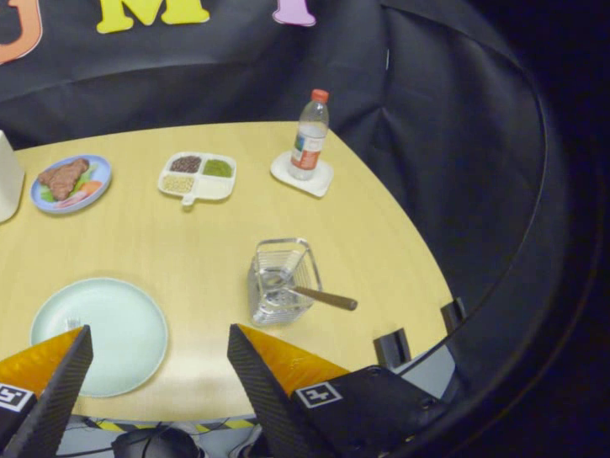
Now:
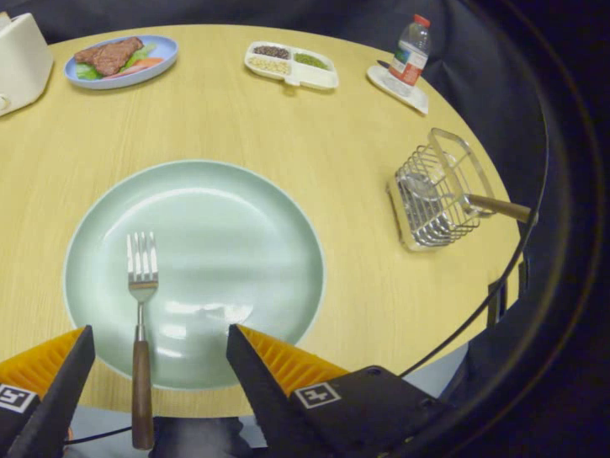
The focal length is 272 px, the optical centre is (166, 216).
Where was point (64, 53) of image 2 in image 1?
[32, 167]
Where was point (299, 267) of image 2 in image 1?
[159, 341]
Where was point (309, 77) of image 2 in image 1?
[206, 190]
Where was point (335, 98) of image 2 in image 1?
[227, 206]
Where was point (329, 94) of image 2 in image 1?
[222, 203]
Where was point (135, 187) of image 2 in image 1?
[67, 293]
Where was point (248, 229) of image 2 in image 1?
[131, 318]
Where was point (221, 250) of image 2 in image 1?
[114, 330]
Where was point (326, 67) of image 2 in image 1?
[228, 173]
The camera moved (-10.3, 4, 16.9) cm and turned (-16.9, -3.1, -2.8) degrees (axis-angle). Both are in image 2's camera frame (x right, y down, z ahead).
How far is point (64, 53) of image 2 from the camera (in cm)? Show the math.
Match in image 1: (32, 167)
Lens distortion: too large to triangulate
Depth by eye ≈ 47.7 cm
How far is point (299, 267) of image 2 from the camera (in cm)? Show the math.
Match in image 1: (159, 341)
Lens distortion: too large to triangulate
Depth by eye ≈ 19.5 cm
